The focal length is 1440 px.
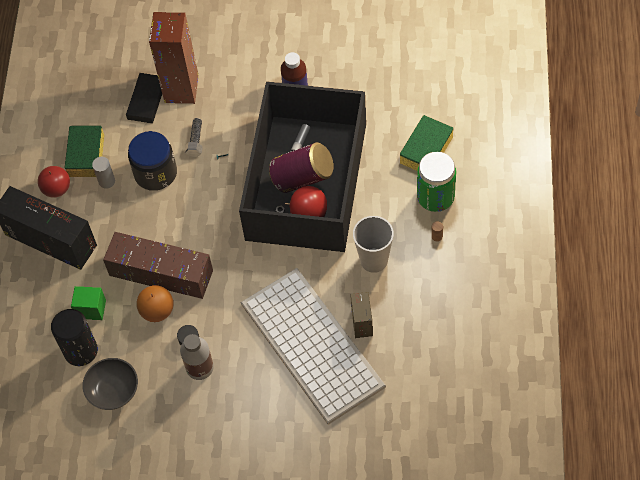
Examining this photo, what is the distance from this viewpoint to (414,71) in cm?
302.4

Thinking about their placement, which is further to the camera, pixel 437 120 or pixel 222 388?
pixel 437 120

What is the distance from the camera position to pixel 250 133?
9.748ft

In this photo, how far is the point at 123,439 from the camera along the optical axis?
2665 millimetres

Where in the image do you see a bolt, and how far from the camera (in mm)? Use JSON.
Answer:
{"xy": [194, 139], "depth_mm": 2942}

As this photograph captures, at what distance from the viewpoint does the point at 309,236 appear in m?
2.793

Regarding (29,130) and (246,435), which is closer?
(246,435)

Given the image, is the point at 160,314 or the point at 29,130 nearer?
the point at 160,314

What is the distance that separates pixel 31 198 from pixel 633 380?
144.9 centimetres

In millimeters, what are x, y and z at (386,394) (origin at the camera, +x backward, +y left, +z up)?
(-2682, -124, -287)

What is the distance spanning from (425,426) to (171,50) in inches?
35.01

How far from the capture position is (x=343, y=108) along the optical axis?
2.916 m

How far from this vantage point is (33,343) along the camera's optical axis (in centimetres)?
276.8

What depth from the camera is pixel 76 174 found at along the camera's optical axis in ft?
9.616

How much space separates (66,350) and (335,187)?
0.629 metres

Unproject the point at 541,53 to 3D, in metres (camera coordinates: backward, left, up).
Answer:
(-3.030, -0.465, 0.392)

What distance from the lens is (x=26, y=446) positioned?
8.754 feet

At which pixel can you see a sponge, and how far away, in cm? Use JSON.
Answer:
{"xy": [425, 141], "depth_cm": 289.7}

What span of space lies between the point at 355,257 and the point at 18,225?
65.7 cm
